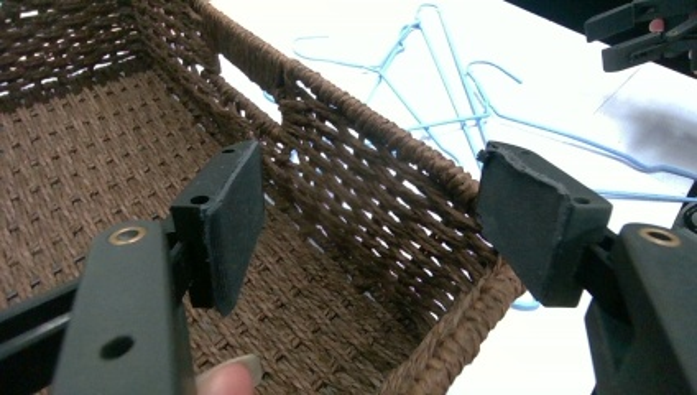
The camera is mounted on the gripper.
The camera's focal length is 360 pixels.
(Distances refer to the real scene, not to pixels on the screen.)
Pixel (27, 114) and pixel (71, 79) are 5.0cm apart.
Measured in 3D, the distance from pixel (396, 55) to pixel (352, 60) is 5.9cm.
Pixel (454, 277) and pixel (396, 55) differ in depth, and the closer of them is pixel (454, 277).
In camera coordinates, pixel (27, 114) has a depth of 29.1cm.
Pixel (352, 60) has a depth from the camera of 41.2cm.
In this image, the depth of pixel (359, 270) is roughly 22.9cm.
